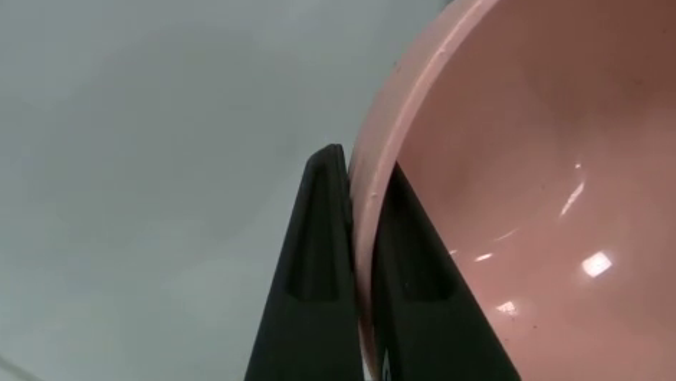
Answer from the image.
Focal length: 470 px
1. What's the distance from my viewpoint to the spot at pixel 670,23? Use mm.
141 millimetres.
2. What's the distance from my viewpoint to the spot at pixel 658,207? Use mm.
172 millimetres.
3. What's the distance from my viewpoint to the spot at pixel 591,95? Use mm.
162 millimetres.
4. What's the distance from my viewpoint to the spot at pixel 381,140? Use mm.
102 millimetres.
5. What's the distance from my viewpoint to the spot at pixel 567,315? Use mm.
176 millimetres.
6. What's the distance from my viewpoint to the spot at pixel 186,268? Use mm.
335 millimetres.
